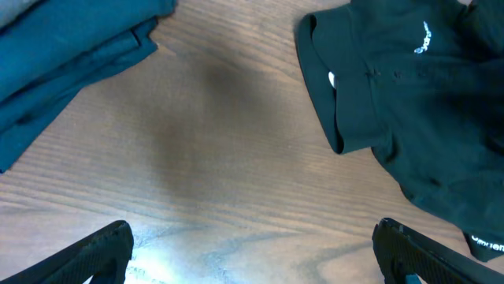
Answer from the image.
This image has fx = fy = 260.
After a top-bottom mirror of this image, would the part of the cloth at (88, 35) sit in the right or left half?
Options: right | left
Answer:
left
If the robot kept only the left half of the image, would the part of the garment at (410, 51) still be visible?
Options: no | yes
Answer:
no
